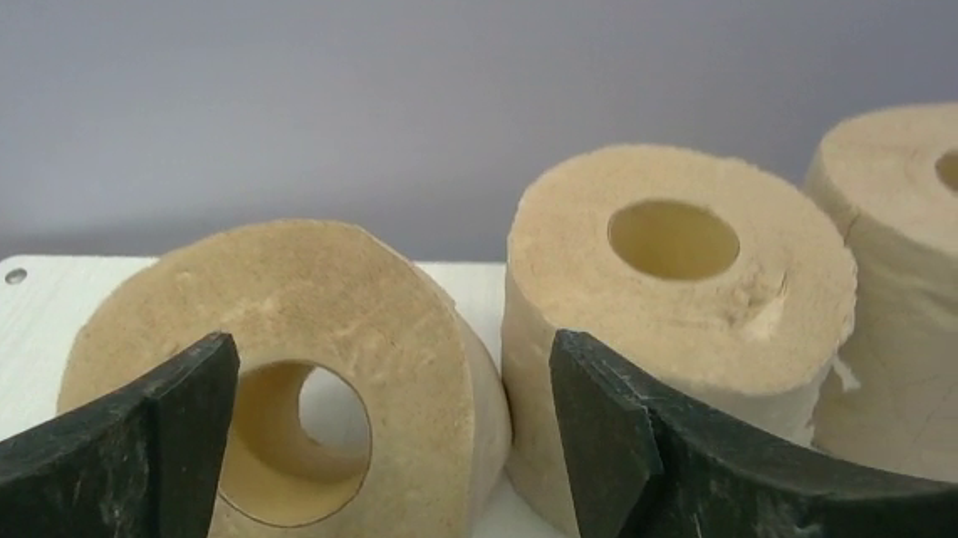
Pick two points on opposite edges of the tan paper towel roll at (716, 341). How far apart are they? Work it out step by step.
True span ≈ 9.7 cm
Opposite edges: (504, 341), (841, 341)
Span in the image = 841 - 504 = 337 px
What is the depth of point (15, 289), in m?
0.379
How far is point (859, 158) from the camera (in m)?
0.239
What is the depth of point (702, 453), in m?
0.078
